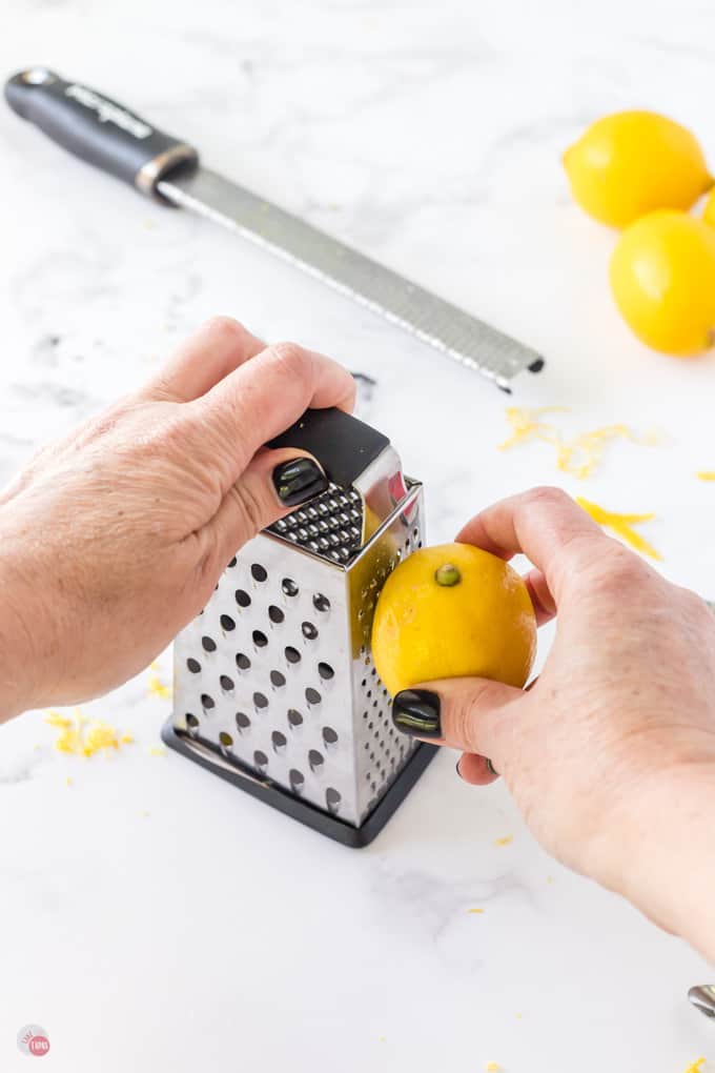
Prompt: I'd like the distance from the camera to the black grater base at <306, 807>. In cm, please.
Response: 76.5

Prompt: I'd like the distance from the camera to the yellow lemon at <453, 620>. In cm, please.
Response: 66.8

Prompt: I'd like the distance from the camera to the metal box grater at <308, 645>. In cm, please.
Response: 71.2

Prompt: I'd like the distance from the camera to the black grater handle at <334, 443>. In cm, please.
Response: 68.1

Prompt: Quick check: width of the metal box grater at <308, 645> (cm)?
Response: 6.8

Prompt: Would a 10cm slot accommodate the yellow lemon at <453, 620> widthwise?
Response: Yes

